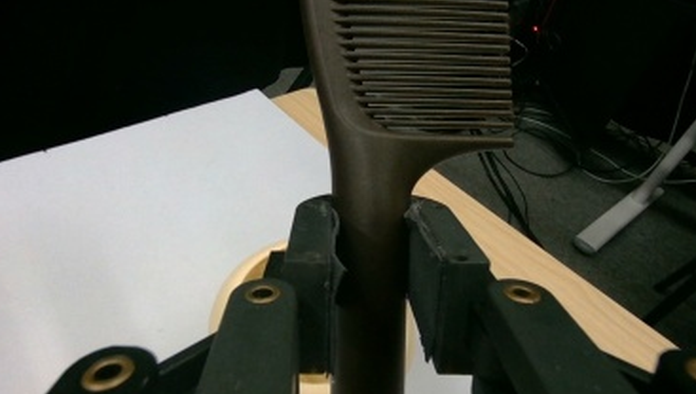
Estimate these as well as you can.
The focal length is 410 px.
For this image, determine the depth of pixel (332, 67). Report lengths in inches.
~3.8 inches

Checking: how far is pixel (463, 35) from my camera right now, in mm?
~100 millimeters

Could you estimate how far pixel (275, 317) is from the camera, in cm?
~6.4 centimeters

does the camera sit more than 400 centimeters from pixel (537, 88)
no

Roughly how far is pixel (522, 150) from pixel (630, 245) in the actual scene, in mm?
~513 millimeters

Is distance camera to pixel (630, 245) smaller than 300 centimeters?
yes

